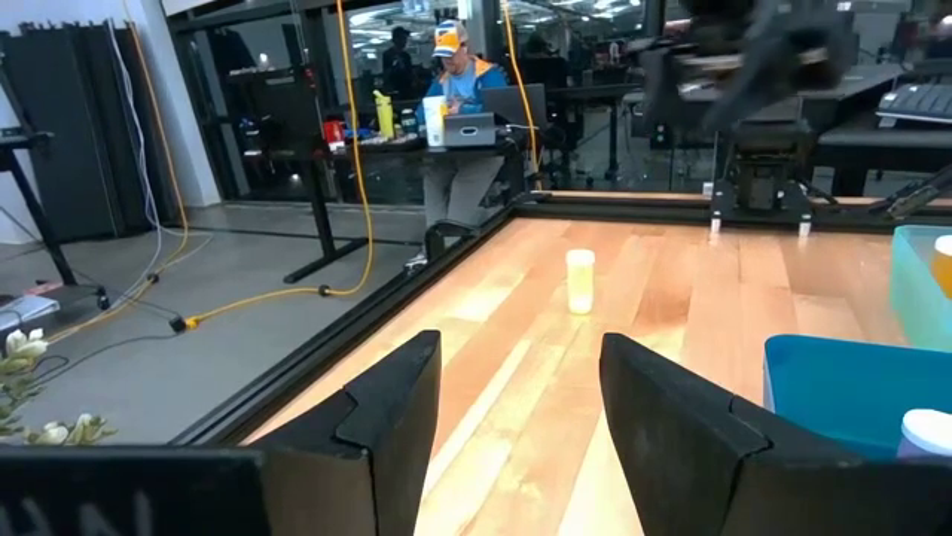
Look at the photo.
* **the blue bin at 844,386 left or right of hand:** right
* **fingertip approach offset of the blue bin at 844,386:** 16 centimeters
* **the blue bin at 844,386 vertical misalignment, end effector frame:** 11 centimeters down
